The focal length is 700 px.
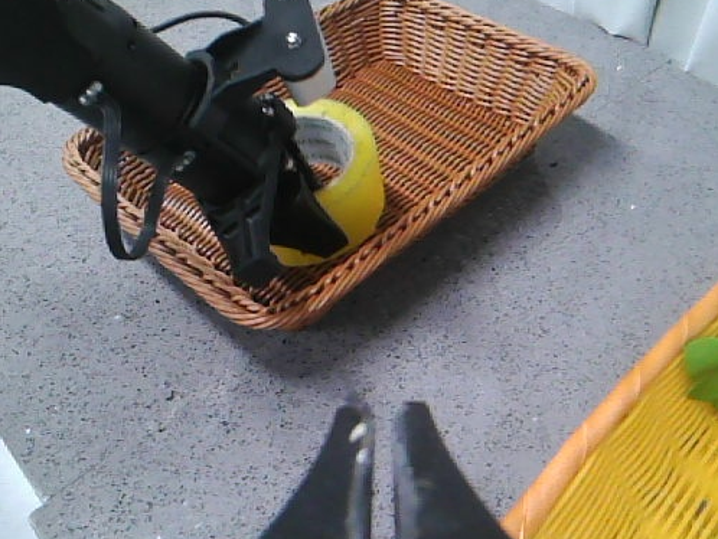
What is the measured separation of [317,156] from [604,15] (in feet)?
1.182

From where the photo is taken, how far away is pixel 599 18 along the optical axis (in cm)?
68.5

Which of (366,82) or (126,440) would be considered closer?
(126,440)

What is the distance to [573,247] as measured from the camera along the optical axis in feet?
1.641

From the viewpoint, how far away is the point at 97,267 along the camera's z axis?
508 millimetres

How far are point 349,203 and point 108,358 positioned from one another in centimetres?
18.2

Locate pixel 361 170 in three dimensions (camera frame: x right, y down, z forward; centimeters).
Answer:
(0.1, -6.2, 44.4)

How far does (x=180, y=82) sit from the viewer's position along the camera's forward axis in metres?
0.337

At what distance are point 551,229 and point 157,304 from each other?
0.929 feet

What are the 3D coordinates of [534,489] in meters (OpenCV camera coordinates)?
(0.079, 0.099, 0.320)

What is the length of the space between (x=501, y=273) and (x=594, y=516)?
191 millimetres

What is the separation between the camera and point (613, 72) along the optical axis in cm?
63.9

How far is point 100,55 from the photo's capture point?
30.8 cm

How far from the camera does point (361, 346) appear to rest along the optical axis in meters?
0.451

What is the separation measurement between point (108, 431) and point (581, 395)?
27.9 cm

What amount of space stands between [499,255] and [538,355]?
3.40 inches

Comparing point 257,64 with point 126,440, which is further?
point 126,440

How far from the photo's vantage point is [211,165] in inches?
13.94

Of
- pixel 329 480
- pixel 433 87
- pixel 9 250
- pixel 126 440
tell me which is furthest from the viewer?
pixel 433 87

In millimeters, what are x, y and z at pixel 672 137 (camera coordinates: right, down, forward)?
(257, -108, 576)

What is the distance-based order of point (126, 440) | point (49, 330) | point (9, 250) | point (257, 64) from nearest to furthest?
point (257, 64), point (126, 440), point (49, 330), point (9, 250)

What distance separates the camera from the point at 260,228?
1.155 feet

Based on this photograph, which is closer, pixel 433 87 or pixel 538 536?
pixel 538 536
